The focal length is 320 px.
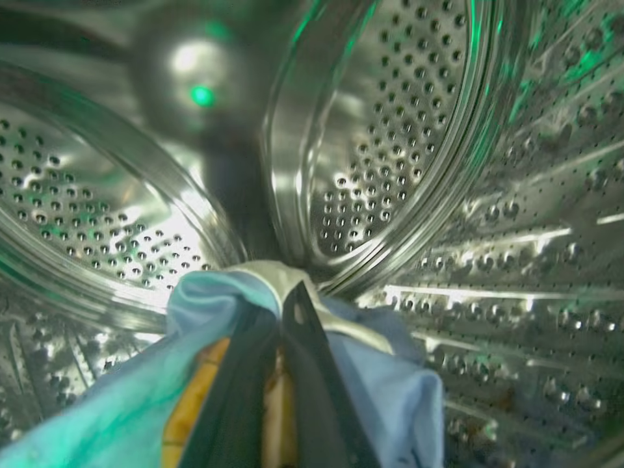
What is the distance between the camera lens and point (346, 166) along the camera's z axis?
328 mm

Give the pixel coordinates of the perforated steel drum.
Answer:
[67, 195]

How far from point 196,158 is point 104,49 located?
4.27 inches

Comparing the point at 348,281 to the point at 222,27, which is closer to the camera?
the point at 222,27

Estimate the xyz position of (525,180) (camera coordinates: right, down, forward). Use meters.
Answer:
(0.168, -0.042, 0.263)

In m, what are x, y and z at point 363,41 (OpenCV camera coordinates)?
(0.043, -0.163, 0.270)

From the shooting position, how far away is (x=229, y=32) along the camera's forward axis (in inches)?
9.26

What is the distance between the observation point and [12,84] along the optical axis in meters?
0.23

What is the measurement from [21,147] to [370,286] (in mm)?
362

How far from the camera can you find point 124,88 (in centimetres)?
24.8

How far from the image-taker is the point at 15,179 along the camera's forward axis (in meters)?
0.27

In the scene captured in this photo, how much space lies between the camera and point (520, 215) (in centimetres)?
26.1

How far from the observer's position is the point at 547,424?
19.3 centimetres

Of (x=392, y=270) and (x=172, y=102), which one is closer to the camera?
(x=172, y=102)

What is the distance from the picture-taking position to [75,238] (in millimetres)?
304

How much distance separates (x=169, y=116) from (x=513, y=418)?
336 millimetres

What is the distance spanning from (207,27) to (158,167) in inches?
5.13

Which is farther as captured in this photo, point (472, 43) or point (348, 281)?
point (348, 281)
